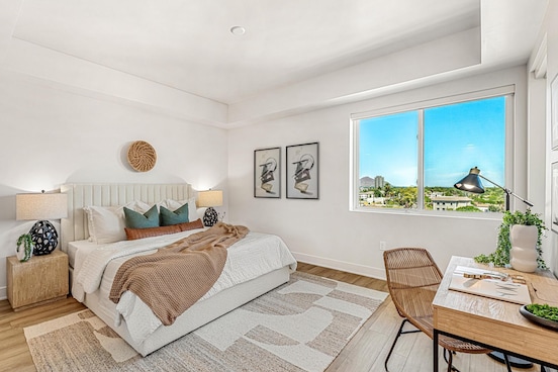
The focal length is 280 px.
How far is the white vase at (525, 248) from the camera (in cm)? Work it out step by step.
Opposite edges: (524, 224), (523, 272)
Real size ≈ 30.0 cm
Size in pixels = sqrt((524 - 523)^2 + (272 - 224)^2) = 48 px
Distance from the camera = focal length * real size / size in pixels = 280 * 30.0 / 48 = 175.0 cm
